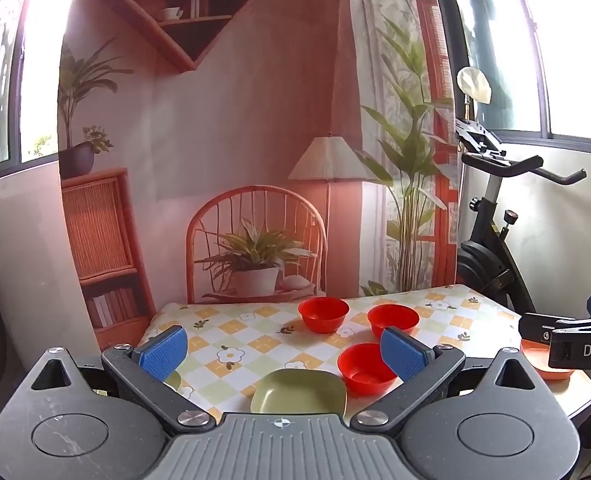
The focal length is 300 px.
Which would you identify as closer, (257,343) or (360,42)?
(257,343)

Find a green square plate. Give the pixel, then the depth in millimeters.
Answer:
(299, 392), 475 millimeters

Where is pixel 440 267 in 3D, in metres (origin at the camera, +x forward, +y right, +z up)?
(1.007, 0.525, -0.093)

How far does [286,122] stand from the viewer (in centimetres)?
78.3

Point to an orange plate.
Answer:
(542, 362)

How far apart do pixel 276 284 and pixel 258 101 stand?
0.537 meters

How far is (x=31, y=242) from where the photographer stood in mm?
890

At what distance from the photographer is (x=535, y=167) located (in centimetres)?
58.6

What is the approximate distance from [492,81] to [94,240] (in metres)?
1.939

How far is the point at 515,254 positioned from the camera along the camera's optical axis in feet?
3.584

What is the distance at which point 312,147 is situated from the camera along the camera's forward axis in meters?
0.820

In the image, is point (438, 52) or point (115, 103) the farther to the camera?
point (438, 52)

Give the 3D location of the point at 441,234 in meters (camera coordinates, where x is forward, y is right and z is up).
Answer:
(0.986, 0.517, 0.023)

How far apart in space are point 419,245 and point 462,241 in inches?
11.73

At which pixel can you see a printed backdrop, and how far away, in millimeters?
[248, 165], 789 millimeters

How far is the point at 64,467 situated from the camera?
0.031 m

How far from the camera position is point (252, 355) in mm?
596

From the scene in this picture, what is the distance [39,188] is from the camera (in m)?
0.859

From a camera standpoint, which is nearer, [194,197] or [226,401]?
[226,401]

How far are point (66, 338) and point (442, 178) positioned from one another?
1649mm
